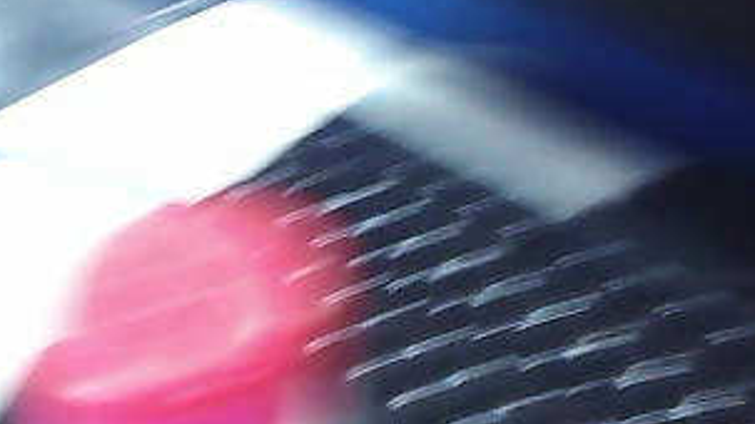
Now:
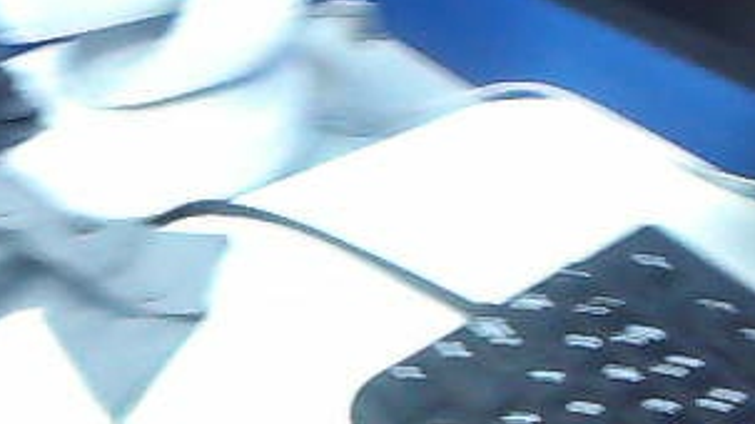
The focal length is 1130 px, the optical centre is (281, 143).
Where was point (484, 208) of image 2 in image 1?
[189, 116]
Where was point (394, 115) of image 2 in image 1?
[83, 45]
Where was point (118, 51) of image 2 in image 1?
out of view
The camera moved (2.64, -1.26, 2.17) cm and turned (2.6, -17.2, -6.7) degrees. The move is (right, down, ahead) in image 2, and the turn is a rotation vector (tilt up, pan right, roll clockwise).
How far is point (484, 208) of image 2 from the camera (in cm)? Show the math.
Match in image 1: (189, 116)
Lens distortion: small
With the camera's turn undone = (189, 116) rotated by (-2.6, 17.2, 6.7) degrees = (533, 177)
Parallax in x = 533 - 484 = 49 px
Pixels from centre = 533 - 281 = 252 px
Depth = (focal length * move right - pixels from centre * move ahead) / parallax = (1130 * 2.64 - 252 * 2.17) / 49 = (2983.2 - 546.84) / 49 = 2436.36 / 49 = 49.7 cm
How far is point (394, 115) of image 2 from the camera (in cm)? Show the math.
Match in image 1: (83, 45)
Lens distortion: small
With the camera's turn undone = (83, 45) rotated by (-2.6, 17.2, 6.7) degrees = (434, 95)
Parallax in x = 434 - 394 = 40 px
Pixels from centre = 434 - 281 = 153 px
Depth = (focal length * move right - pixels from centre * move ahead) / parallax = (1130 * 2.64 - 153 * 2.17) / 40 = (2983.2 - 332.01) / 40 = 2651.19 / 40 = 66.3 cm
